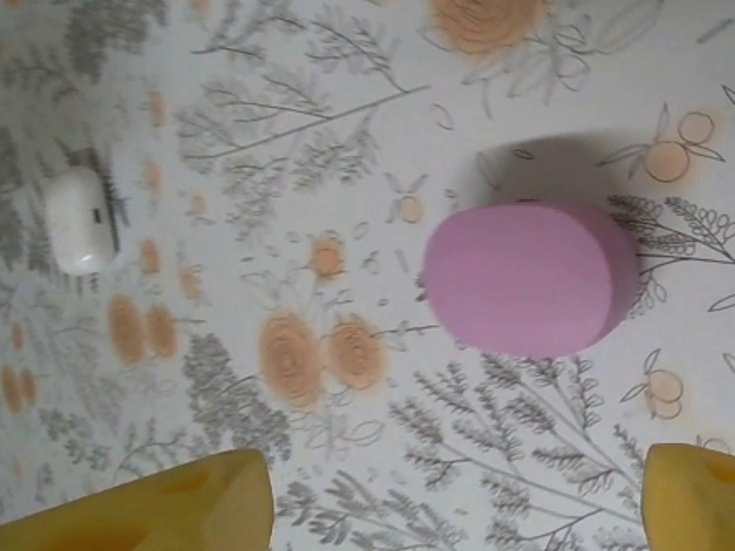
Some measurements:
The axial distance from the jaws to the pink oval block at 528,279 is 3.0 in.
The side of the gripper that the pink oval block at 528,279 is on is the right.
